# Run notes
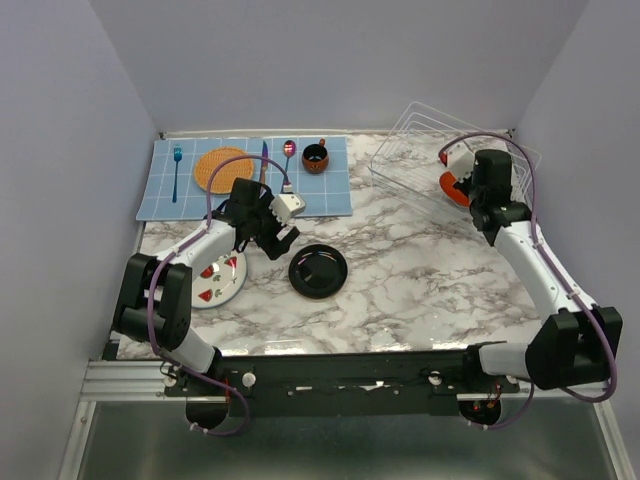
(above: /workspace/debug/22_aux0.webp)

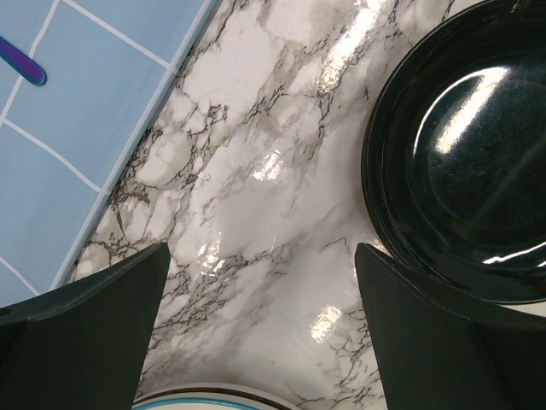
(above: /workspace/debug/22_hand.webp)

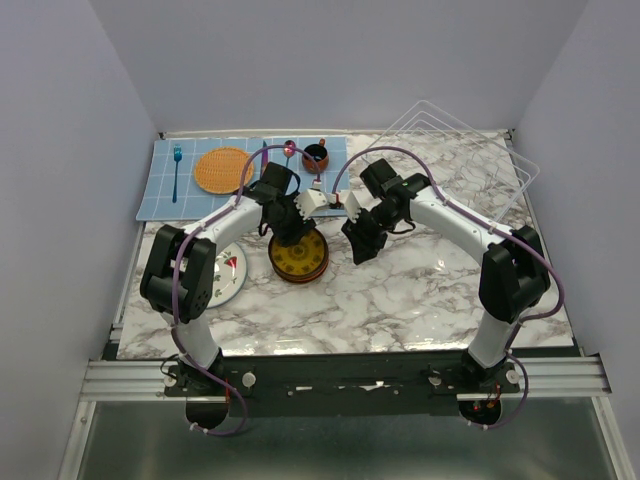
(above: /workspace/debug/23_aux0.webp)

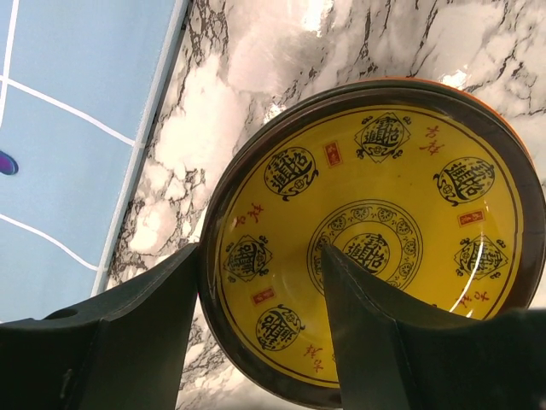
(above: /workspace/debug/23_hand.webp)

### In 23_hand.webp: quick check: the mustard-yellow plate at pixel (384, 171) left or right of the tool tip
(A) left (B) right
B

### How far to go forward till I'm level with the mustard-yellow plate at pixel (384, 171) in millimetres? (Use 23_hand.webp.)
22mm

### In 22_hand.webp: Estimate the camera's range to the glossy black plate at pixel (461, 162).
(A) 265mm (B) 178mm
B

